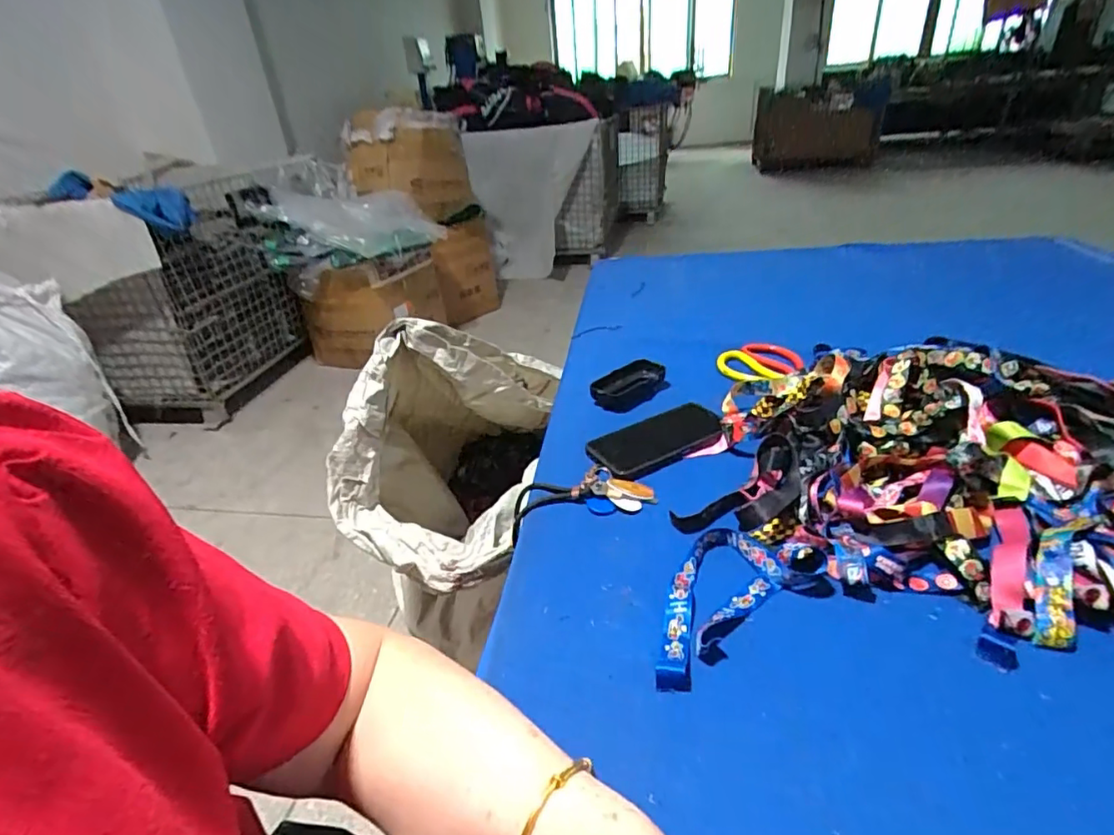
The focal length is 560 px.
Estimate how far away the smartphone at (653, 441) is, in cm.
63.3
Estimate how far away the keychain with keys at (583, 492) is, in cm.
56.5
